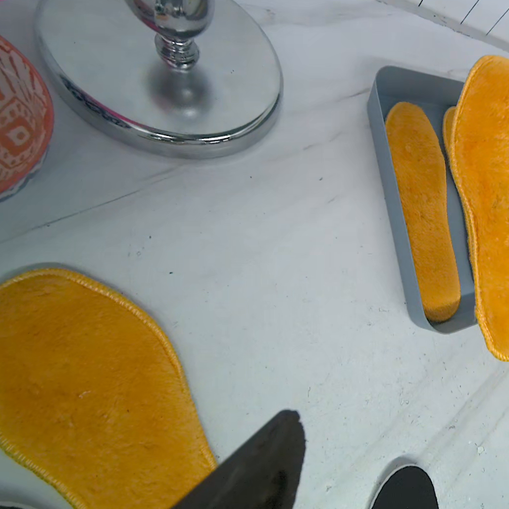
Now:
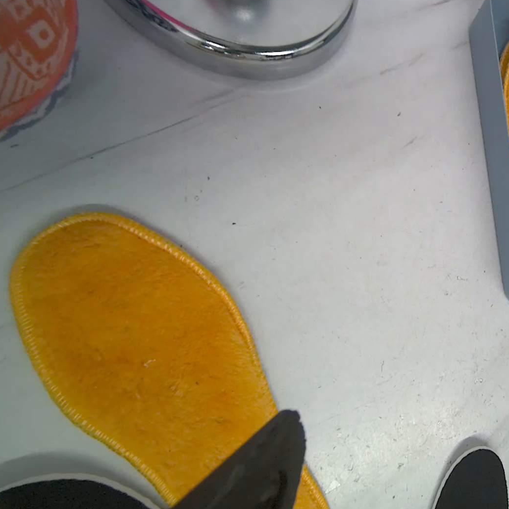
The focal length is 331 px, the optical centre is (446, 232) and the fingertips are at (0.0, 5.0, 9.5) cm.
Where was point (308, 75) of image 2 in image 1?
[241, 153]
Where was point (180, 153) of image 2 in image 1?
[127, 218]
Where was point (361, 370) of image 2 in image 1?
[288, 397]
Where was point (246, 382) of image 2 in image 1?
[175, 407]
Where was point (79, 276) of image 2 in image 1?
[27, 320]
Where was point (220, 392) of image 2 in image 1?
[150, 418]
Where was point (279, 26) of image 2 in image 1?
[217, 119]
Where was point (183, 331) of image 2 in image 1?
[118, 365]
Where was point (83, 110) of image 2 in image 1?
[45, 189]
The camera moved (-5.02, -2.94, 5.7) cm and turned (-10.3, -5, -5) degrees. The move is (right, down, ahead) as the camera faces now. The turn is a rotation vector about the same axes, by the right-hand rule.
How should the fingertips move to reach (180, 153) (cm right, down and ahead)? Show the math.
Match in image 1: (127, 218)
Lens distortion: small, but non-square pixels can throw off triangulation
Estimated depth ≈ 18.5 cm
Right of the camera ≈ -15.0 cm
Down from the camera ≈ -4.2 cm
From the fingertips = (right, down, depth) - fingertips = (-15.0, -4.2, 18.5) - (0.0, 5.0, 9.5) = (-15.0, -9.2, 9.0) cm
Would closing now pinch that exact spot? no
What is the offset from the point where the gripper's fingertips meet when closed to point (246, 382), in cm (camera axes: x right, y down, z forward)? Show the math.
Match in image 1: (175, 407)
Lens distortion: small
Corrected for the turn = (175, 407) rotated by (10.3, 5, 5) degrees = (226, 309)
Disparity in y = 309 - 382 = -73 px
Pixels from centre = 309 - 232 = 77 px
Depth = (focal length * move down - pixels from centre * move ahead) / disparity = (331 * (-2.94) - 77 * 5.7) / (-73) = (-973.14 - 438.9) / (-73) = -1412.04 / (-73) = 19.3 cm
Right of the camera ≈ -11.7 cm
Down from the camera ≈ 8.2 cm
From the fingertips = (right, down, depth) - fingertips = (-11.7, 8.2, 19.3) - (0.0, 5.0, 9.5) = (-11.7, 3.2, 9.8) cm
Would closing now pinch that exact spot? no
